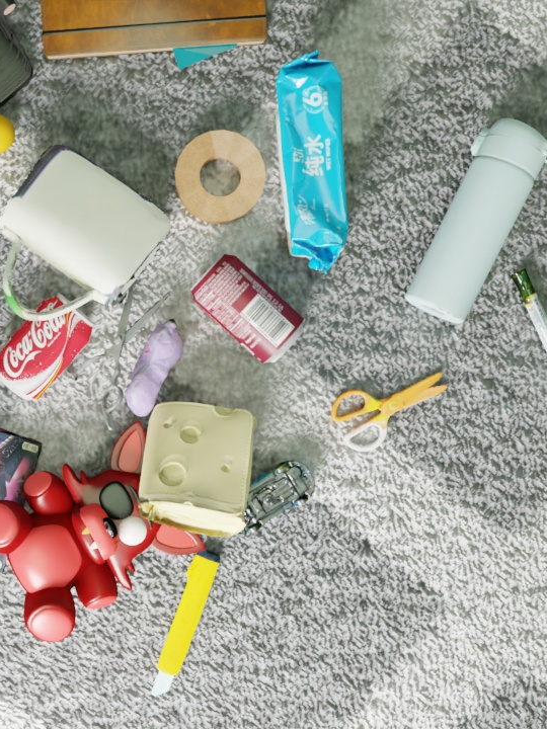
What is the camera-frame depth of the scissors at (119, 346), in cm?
95.1
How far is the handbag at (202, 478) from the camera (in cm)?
93.7
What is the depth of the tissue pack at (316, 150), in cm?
92.6
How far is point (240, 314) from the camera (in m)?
0.928
